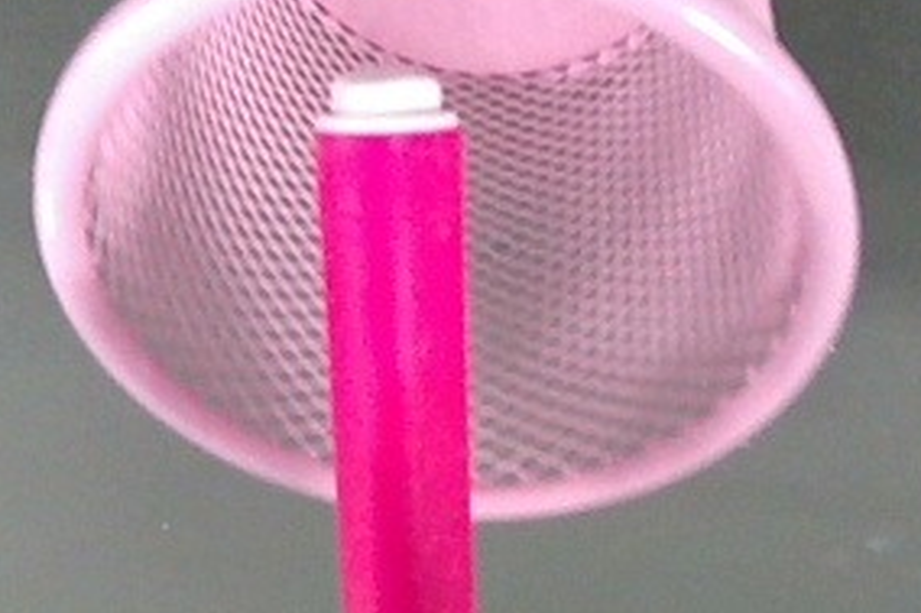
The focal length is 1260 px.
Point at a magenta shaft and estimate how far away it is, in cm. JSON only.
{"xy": [384, 186], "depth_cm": 11.7}
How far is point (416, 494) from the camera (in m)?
0.129
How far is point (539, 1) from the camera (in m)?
0.216
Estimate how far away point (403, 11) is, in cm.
21.9
